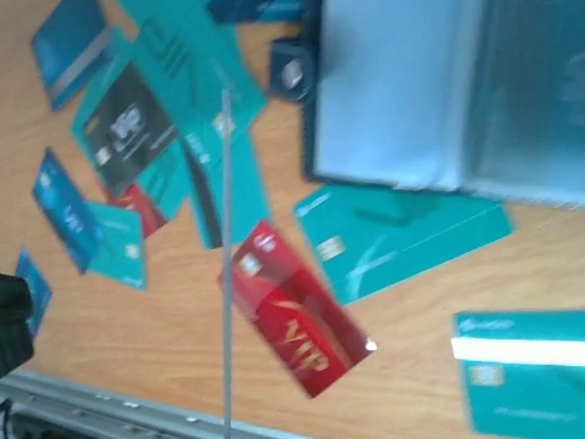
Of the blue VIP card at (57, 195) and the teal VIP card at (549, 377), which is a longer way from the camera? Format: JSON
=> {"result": "blue VIP card"}
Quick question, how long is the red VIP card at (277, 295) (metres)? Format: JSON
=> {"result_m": 0.085}
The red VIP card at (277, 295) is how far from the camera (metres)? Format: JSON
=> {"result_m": 0.273}
